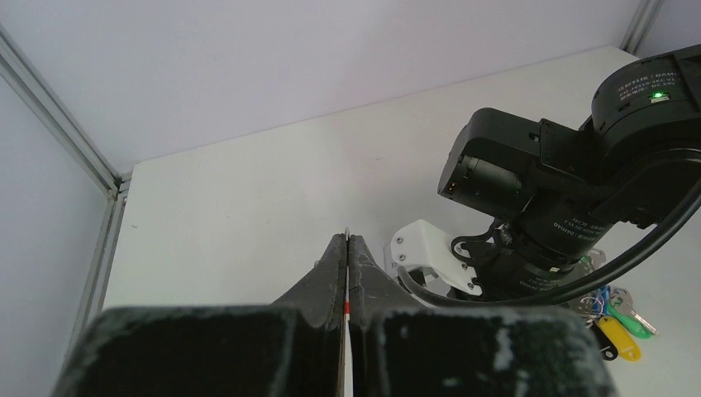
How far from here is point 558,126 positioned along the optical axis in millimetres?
234

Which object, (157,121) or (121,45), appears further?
(157,121)

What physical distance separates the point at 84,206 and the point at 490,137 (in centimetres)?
66.9

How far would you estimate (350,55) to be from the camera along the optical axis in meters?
0.66

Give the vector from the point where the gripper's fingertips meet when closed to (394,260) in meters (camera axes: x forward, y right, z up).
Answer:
(0.141, 0.036, -0.030)

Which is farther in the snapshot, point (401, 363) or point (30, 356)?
point (30, 356)

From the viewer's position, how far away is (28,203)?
48.6 cm

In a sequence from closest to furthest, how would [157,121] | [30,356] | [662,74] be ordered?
[662,74], [30,356], [157,121]

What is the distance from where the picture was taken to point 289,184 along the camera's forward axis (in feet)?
1.99

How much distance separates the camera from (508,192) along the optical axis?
0.762 feet

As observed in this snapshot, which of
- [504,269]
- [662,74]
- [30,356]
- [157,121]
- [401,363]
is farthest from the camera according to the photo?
[157,121]

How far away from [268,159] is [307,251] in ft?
0.75

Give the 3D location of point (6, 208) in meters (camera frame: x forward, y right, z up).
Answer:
(0.450, -0.443, -0.009)

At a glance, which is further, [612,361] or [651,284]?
[651,284]

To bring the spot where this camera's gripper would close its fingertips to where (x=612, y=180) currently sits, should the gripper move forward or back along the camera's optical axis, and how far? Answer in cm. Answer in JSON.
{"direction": "forward", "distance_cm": 4.4}

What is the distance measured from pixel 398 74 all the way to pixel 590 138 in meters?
0.54

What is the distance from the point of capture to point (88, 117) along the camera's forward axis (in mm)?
601

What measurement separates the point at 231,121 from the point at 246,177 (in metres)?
0.13

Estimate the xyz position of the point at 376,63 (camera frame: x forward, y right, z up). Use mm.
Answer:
(688, 44, 267)

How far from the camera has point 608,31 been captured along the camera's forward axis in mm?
803

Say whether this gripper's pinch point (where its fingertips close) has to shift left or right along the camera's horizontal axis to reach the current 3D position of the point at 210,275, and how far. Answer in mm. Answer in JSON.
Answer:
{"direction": "left", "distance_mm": 197}

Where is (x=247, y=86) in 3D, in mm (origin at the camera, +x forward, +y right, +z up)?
(645, -192, 208)

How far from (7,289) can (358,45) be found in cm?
61.9

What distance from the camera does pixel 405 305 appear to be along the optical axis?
7.7 cm

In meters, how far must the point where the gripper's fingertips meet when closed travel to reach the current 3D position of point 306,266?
0.35

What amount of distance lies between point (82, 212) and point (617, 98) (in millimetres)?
725

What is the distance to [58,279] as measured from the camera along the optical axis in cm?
50.0
